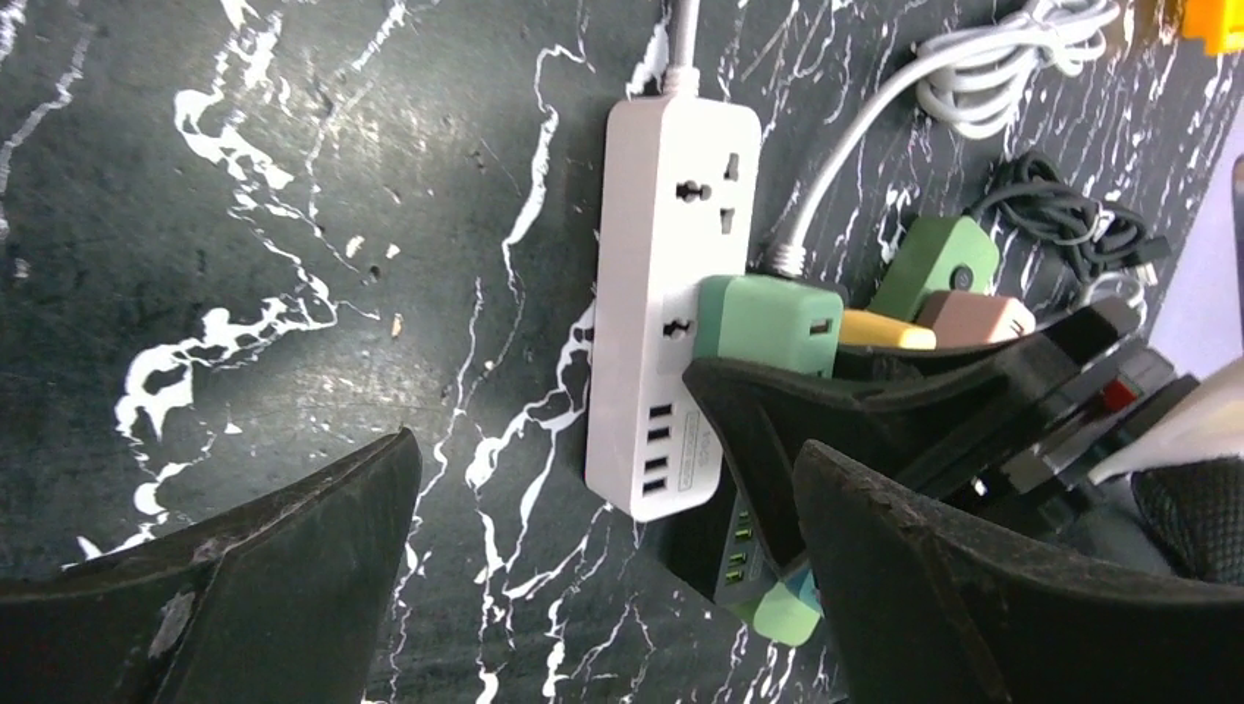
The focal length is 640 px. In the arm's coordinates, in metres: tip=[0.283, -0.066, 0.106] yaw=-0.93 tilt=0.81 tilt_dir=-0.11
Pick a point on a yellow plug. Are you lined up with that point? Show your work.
Yellow plug: at (870, 329)
Going straight down, the gripper lands at: (450, 340)
Gap right in the image ≈ 0.153 m
Gap up in the image ≈ -0.006 m
Image right, in the arm's axes = (cos(yaw), sin(yaw)) = (cos(-0.93), sin(-0.93)) = (0.598, -0.802)
Image up, in the arm's axes = (-sin(yaw), cos(yaw)) = (0.802, 0.598)
Move = gap right × image right + gap up × image up = 0.153 × (0.598, -0.802) + (-0.006) × (0.802, 0.598) = (0.087, -0.126) m
New position = tip + move = (0.283, -0.066) + (0.087, -0.126) = (0.370, -0.192) m
Length of the move = √(0.087² + (-0.126)²) = 0.153 m
Lined up (within 0.02 m)? 0.153 ≥ 0.02, so no
